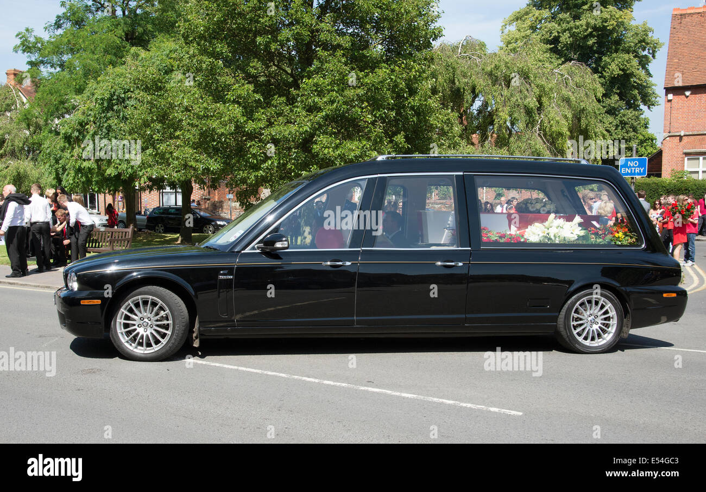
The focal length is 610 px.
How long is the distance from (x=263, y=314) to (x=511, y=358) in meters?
2.67

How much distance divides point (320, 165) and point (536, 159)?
8222 millimetres

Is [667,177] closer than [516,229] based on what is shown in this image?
No

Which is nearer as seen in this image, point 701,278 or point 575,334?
point 575,334

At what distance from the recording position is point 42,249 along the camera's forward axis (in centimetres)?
1458

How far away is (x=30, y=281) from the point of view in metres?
12.7

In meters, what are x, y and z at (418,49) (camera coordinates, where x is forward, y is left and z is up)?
(15.99, -1.71, 5.16)

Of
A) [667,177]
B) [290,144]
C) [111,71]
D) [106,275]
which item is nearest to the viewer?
[106,275]

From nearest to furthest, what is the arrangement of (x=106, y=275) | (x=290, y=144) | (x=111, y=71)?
(x=106, y=275), (x=290, y=144), (x=111, y=71)

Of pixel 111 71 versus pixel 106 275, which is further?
pixel 111 71

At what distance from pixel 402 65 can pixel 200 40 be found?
513cm

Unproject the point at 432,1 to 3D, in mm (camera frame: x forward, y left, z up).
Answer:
(15945, -2078, 6383)

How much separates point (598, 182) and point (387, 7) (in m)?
9.56

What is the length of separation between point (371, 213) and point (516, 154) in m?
19.7

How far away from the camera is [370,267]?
20.4ft

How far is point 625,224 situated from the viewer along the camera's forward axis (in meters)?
6.91

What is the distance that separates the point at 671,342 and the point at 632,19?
40919 mm

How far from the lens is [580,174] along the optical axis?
6.88 meters

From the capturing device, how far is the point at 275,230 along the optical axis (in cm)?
629

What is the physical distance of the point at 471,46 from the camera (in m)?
25.8

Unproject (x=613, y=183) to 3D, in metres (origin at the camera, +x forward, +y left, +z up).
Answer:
(6.94, -2.96, 0.71)

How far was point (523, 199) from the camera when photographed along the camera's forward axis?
6789 millimetres

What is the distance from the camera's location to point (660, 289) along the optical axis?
267 inches
